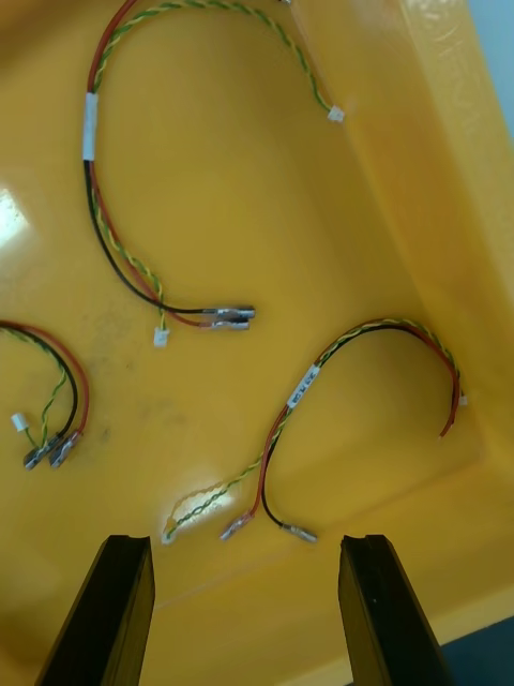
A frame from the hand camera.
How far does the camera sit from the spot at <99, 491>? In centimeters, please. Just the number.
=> 21.6
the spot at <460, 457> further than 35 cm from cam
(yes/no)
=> no
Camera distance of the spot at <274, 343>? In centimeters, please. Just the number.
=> 19.5
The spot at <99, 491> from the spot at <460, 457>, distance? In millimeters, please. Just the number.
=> 188
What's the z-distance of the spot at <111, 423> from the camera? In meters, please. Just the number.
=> 0.204
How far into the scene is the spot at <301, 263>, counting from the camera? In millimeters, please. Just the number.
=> 184
